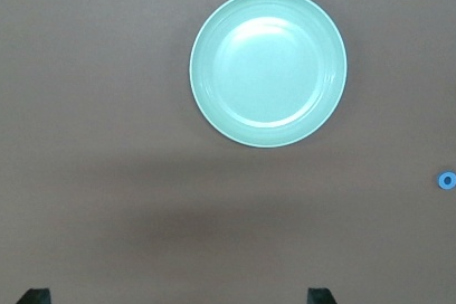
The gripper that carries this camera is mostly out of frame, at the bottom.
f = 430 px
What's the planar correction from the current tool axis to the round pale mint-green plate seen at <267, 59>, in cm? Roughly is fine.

right: 9 centimeters, up: 12 centimeters

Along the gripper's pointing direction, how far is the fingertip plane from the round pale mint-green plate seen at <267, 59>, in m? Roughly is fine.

0.41 meters

